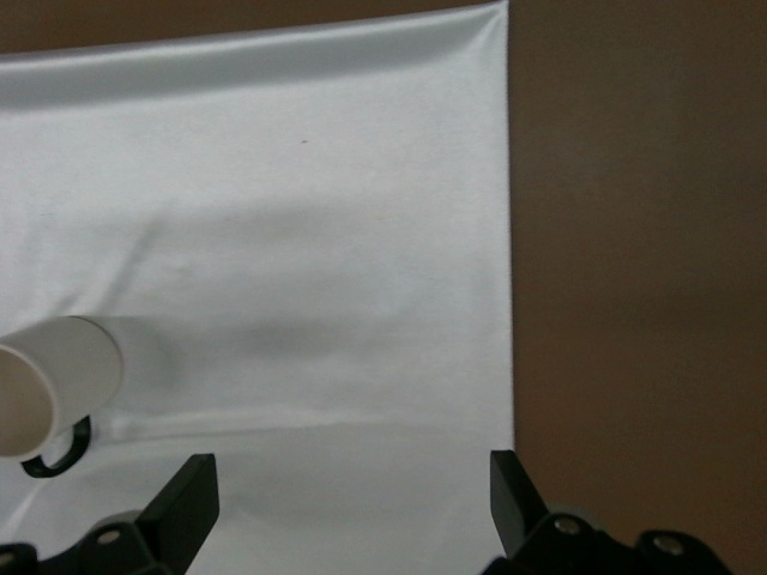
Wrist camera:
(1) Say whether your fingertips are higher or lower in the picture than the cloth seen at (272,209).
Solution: Lower
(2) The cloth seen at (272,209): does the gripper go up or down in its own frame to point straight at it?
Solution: Up
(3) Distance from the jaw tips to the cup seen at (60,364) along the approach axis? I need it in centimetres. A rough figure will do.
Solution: About 18 centimetres
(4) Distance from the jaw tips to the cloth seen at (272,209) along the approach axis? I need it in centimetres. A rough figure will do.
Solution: About 23 centimetres
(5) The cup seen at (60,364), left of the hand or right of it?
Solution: Left
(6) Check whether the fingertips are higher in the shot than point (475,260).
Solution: No
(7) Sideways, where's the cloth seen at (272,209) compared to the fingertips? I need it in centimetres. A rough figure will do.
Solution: Left by 8 centimetres
